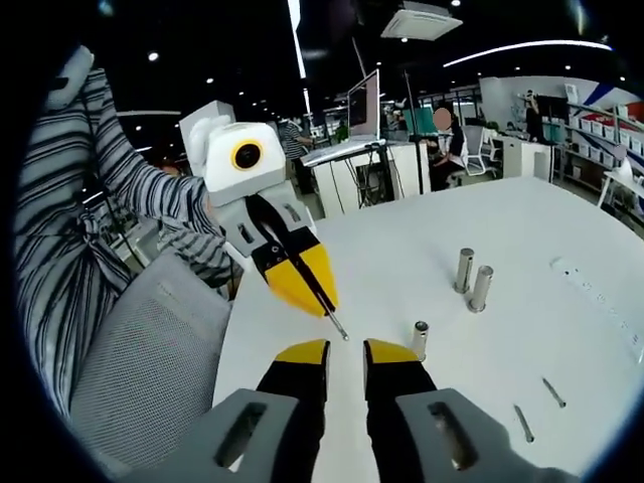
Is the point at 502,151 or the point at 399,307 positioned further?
the point at 502,151

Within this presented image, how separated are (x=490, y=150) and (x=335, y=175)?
2.826m

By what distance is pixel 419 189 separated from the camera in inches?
80.21

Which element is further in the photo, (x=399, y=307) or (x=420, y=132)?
(x=420, y=132)

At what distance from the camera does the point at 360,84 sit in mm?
631

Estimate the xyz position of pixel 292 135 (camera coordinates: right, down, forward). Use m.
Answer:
(-0.745, -1.955, 3.326)

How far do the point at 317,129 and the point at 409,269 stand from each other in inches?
182.52

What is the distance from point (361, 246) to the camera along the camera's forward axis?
43.3 centimetres

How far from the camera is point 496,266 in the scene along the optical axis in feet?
0.932

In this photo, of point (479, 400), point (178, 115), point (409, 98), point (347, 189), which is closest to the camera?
point (479, 400)

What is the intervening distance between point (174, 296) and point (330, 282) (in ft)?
0.927

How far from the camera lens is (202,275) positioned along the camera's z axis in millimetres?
731

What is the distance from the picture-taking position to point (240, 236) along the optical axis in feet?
0.516

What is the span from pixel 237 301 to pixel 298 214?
0.861 feet

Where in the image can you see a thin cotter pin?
(337, 325)

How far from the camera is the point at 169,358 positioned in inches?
7.52

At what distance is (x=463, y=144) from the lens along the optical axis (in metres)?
1.831

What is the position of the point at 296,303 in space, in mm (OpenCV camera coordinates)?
(-25, 37, 136)
